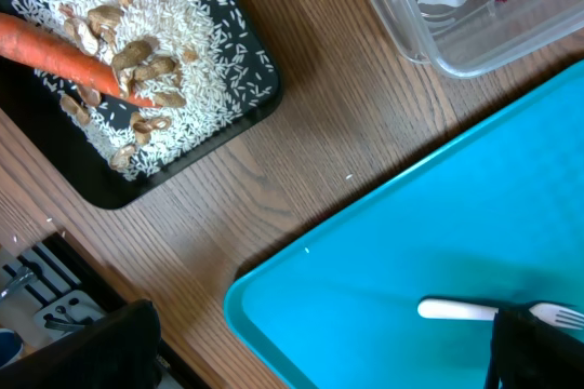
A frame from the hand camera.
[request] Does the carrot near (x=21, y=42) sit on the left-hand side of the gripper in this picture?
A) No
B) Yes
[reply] B
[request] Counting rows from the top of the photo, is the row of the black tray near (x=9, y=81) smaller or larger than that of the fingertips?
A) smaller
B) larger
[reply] A
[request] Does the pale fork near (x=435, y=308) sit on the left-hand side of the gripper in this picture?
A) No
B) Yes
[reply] A
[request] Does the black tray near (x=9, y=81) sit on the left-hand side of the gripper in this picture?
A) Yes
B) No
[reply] A
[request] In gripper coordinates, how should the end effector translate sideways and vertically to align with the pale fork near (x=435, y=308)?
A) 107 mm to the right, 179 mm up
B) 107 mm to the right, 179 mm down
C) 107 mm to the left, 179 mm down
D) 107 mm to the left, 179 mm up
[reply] B
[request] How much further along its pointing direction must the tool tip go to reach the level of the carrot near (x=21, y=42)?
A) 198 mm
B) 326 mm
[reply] A
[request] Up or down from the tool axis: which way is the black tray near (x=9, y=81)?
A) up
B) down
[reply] A
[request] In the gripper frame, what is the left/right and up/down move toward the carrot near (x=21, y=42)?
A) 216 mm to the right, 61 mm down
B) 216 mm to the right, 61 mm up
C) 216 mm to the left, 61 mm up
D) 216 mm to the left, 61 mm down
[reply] C
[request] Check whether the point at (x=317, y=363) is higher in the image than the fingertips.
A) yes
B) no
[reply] B
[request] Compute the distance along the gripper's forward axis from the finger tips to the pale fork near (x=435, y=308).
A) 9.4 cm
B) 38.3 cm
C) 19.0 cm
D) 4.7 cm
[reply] C
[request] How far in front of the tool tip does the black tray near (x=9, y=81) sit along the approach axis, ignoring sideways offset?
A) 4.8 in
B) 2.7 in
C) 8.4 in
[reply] C
